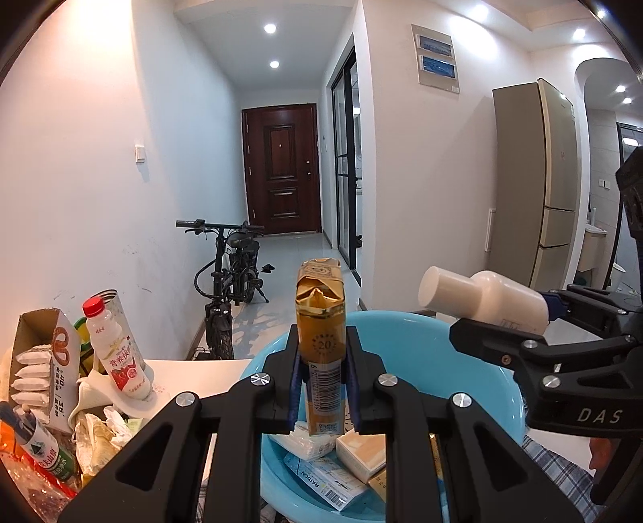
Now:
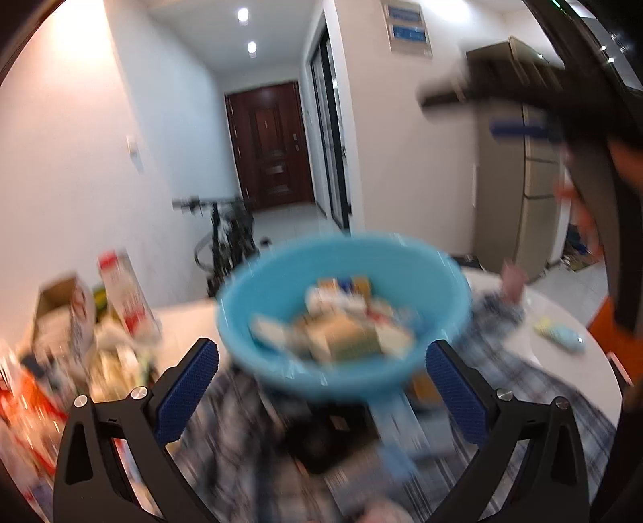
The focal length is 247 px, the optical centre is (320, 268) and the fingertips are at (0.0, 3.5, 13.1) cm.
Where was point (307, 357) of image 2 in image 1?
[335, 462]
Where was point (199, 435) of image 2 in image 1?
out of view
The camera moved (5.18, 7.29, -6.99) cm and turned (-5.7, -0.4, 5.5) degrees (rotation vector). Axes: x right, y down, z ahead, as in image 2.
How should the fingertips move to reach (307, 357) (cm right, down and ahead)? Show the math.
In image 1: (335, 462)
Lens distortion: too large to triangulate
Depth by eye ≈ 30.8 cm
Right of the camera ≈ -1.6 cm
Down from the camera ≈ 11.5 cm
From the fingertips = (right, down, depth) − fingertips = (-1.6, 11.5, 30.8) − (0.0, 3.5, 13.1) = (-1.6, 8.0, 17.7) cm
If I closed now, would that point be between the fingertips? no
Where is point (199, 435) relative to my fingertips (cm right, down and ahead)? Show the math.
In image 1: out of view, so can't triangulate
Depth by eye ≈ 20.9 cm
Right of the camera ≈ -13.7 cm
Down from the camera ≈ 18.9 cm
From the fingertips = (right, down, depth) − fingertips = (-13.7, 18.9, 20.9) − (0.0, 3.5, 13.1) = (-13.7, 15.4, 7.8) cm
If I closed now, would that point be between the fingertips? no
